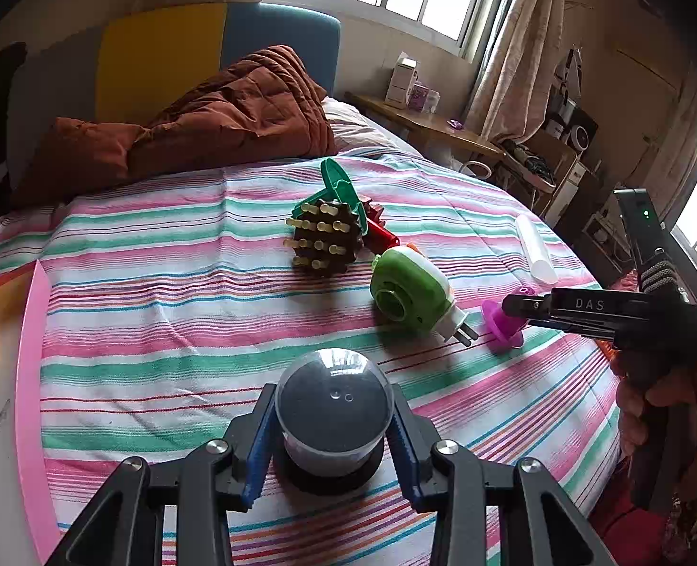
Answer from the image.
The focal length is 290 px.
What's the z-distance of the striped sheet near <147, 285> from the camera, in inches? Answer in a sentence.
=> Relative to the camera, the striped sheet near <147, 285> sits at a depth of 7.2in.
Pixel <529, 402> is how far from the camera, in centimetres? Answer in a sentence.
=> Along the camera's viewing axis, pixel <529, 402> is 19.6cm out.
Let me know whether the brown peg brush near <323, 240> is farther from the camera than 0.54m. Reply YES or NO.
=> NO.
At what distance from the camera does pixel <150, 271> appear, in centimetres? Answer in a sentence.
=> The estimated depth of pixel <150, 271> from the camera is 19.2cm.
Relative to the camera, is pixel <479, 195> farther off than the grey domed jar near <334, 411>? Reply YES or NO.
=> YES.
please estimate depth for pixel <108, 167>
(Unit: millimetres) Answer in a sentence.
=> From the lens, pixel <108, 167> is about 238mm away.
